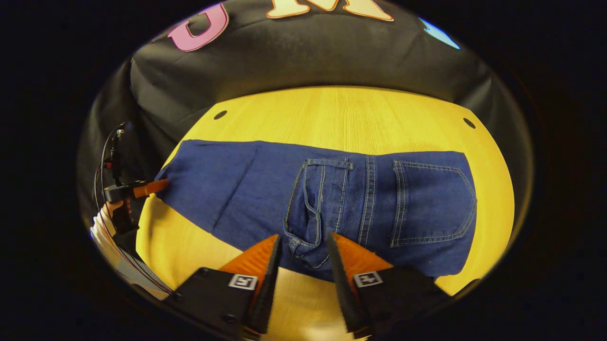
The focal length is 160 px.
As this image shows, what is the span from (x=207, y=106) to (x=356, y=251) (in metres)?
0.828

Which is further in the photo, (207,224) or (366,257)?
(207,224)

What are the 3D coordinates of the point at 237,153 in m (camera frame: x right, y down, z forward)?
(-0.145, -0.051, 0.306)

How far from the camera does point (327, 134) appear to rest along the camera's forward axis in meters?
0.310

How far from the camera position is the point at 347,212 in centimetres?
17.3

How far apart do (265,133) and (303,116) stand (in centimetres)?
10.7

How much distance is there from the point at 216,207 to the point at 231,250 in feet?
0.305

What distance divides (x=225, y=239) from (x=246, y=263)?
6.20 inches

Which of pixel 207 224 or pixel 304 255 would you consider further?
pixel 207 224

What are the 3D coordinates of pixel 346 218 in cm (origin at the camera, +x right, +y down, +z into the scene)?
(5.1, 6.0, 17.0)

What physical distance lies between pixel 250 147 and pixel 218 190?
123 millimetres

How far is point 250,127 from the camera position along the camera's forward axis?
0.378 meters

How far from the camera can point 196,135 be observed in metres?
0.441

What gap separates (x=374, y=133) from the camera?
0.955 ft

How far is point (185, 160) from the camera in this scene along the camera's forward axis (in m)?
0.323

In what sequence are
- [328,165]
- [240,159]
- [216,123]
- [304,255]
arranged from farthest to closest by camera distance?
[216,123], [240,159], [328,165], [304,255]

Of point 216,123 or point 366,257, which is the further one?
point 216,123

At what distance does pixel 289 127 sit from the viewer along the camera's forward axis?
0.345m

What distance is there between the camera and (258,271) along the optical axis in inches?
3.00

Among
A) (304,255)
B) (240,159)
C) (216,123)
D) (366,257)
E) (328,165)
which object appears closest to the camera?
(366,257)

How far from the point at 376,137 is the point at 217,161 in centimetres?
34.8

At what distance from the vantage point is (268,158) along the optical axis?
0.286 metres

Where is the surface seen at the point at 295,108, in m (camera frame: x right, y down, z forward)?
(-0.023, -0.208, 0.389)
